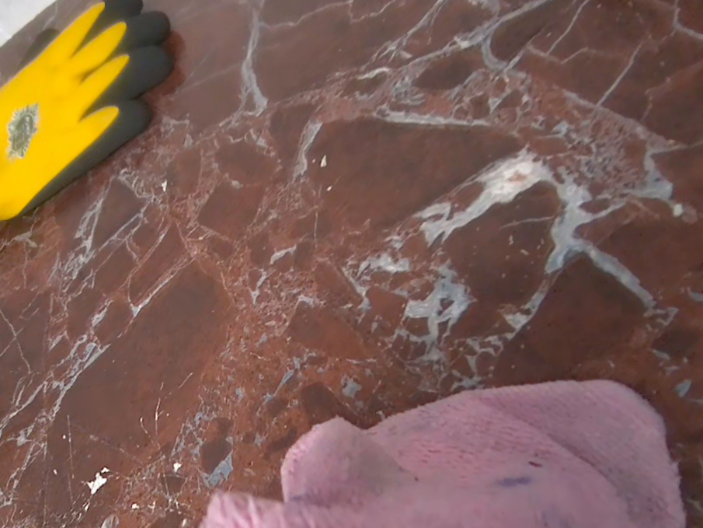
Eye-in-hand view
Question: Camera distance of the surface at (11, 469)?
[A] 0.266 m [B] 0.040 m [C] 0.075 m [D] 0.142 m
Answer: A

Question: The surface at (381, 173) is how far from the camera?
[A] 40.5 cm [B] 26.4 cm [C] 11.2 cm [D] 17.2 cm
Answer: B

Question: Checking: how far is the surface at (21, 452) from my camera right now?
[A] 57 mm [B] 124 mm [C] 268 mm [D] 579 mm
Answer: C

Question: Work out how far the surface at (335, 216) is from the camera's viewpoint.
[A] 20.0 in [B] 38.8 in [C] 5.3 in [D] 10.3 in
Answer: D

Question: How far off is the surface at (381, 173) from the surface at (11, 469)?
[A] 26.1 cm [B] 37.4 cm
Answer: A

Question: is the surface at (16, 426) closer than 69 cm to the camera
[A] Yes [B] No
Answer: A

